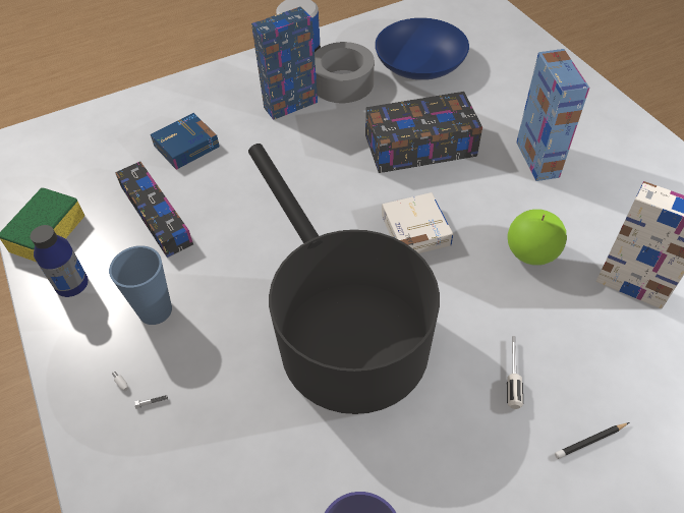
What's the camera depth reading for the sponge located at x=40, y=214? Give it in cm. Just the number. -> 96.7
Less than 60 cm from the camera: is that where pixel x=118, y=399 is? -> No
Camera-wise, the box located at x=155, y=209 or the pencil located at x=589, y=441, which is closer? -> pencil
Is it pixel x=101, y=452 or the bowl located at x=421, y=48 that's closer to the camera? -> pixel x=101, y=452
